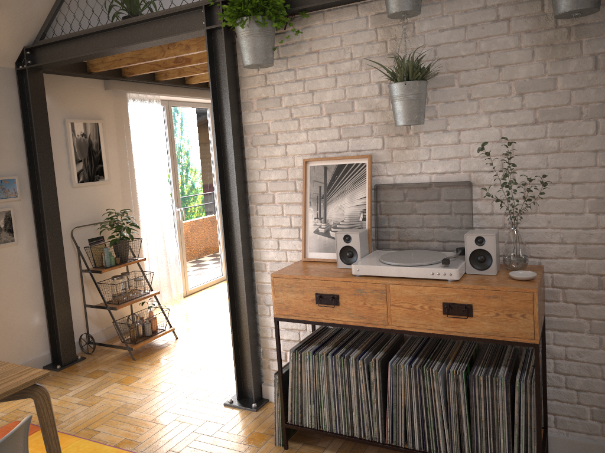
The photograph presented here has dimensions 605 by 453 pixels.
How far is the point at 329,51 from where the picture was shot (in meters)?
2.89

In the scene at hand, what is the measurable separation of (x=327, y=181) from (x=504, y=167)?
93cm

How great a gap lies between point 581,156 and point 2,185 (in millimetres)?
3831

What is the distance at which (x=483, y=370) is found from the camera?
2.34 meters

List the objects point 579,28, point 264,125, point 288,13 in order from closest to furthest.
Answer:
point 579,28, point 288,13, point 264,125

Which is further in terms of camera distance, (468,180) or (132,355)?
(132,355)

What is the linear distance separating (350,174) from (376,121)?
1.05 ft

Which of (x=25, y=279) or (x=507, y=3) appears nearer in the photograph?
(x=507, y=3)

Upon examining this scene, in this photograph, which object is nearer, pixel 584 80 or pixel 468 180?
pixel 584 80

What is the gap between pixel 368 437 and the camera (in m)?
2.58

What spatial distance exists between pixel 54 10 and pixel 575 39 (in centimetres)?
342

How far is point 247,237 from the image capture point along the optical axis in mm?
3275

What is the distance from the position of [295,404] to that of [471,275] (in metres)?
1.15

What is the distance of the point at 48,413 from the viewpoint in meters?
2.15

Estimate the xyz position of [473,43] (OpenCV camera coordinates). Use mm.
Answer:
(830, -779, 2540)

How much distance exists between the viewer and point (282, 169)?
10.2ft

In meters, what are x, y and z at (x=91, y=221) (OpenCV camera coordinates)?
(-1.87, 0.15, 4.64)

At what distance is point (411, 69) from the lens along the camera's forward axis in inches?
94.9

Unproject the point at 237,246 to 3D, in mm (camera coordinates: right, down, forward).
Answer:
(-411, 265, 3298)

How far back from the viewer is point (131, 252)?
4797 mm

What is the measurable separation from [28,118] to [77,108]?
1.67ft

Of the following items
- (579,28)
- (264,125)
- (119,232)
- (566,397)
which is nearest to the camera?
(579,28)

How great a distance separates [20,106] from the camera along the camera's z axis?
402cm
